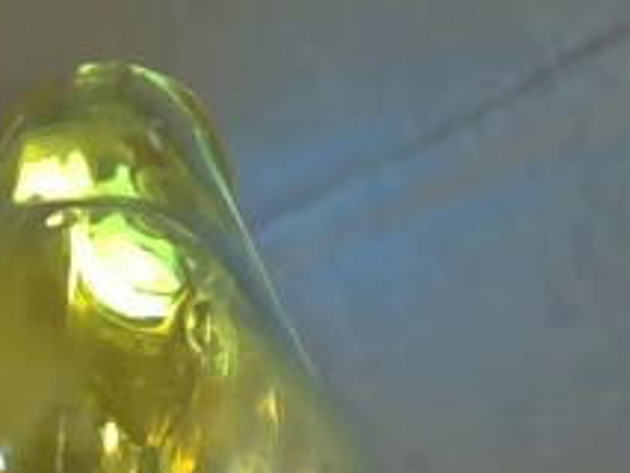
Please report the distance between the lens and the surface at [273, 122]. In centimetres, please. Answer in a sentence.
Seen from the camera, the surface at [273, 122] lies at a depth of 24.9 centimetres.
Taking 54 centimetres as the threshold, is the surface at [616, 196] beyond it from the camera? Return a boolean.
False
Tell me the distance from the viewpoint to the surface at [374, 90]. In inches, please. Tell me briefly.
The surface at [374, 90] is at a depth of 9.2 inches.
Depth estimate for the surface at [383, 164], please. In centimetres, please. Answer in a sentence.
The surface at [383, 164] has a depth from the camera of 23.9 centimetres.
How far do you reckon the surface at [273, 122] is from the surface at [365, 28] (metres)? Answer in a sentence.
Measured point to point, the surface at [273, 122] and the surface at [365, 28] are 0.034 metres apart.
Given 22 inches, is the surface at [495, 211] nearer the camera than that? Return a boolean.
True
